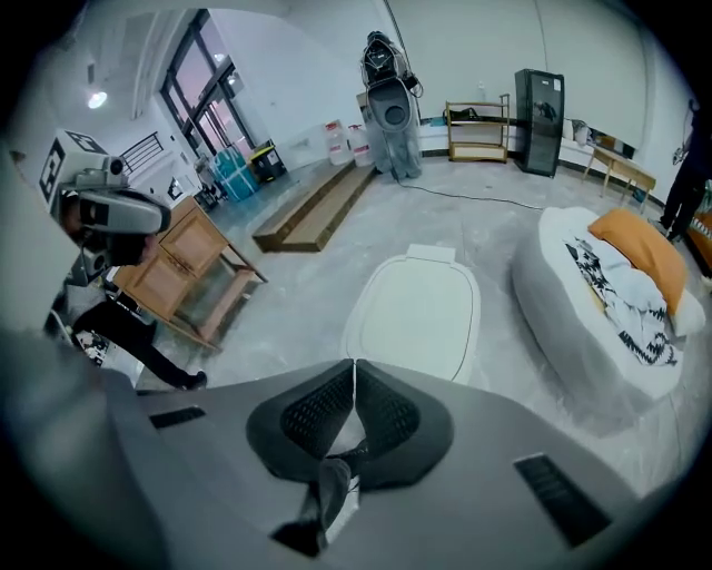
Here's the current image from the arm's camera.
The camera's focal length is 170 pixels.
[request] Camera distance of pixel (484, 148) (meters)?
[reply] 1.299 m or so.
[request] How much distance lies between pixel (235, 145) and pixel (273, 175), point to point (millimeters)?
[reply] About 1963 mm apart.
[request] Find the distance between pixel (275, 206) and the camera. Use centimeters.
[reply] The camera is 148.0 cm from pixel (275, 206).
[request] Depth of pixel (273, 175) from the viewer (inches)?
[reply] Approximately 97.7 in.
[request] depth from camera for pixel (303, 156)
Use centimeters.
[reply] Looks like 229.1 cm.
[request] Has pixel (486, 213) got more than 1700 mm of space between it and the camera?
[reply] no
